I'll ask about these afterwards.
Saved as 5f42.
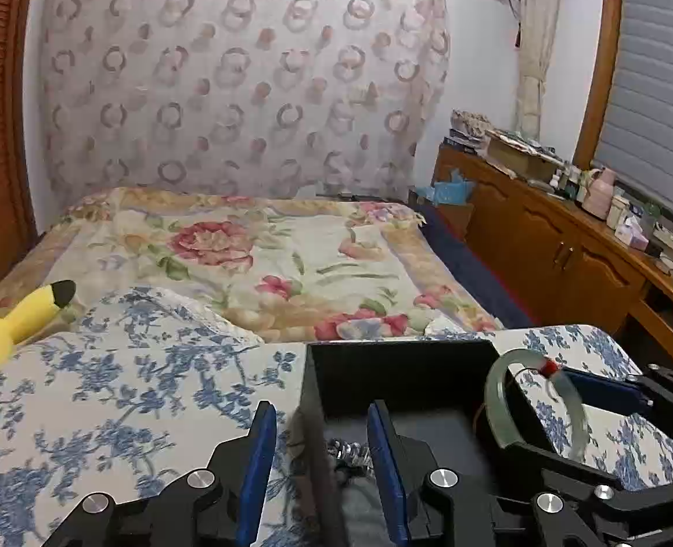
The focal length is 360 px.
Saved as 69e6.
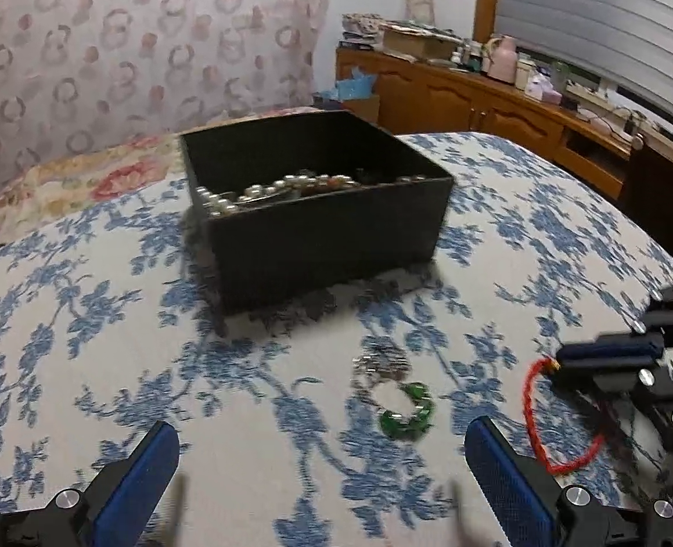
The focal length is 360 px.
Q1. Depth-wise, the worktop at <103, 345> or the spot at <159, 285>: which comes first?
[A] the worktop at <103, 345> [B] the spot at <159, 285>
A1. [A] the worktop at <103, 345>

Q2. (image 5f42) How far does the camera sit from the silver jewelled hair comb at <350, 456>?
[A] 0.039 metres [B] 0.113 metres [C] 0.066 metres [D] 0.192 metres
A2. [D] 0.192 metres

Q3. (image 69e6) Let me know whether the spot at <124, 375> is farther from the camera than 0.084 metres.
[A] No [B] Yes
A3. [B] Yes

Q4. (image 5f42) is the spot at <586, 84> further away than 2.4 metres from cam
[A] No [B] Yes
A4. [A] No

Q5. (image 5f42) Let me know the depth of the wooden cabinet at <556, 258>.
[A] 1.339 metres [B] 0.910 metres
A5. [A] 1.339 metres

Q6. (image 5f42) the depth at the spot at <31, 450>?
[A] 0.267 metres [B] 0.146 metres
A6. [B] 0.146 metres

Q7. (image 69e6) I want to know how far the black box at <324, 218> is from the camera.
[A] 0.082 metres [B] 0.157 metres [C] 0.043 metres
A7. [B] 0.157 metres

